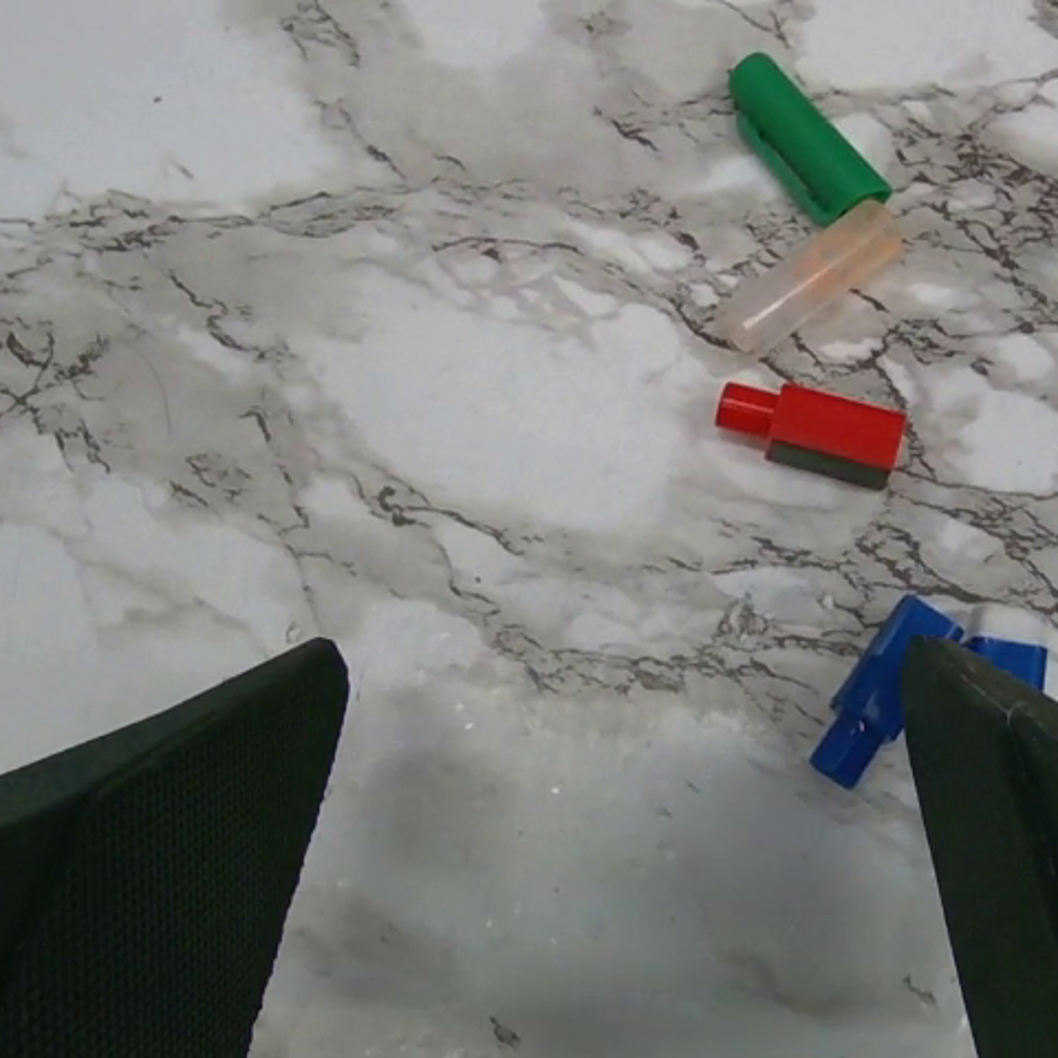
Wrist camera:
width (the green cap located at [805, 135]) = 1.4 cm.
closest between the blue caps and the pale orange cap located at [805, 274] = The blue caps.
Distance (the red cap located at [816, 428], the pale orange cap located at [805, 274]) = 3.3 cm.
the green cap located at [805, 135] depth estimate = 19.0 cm.
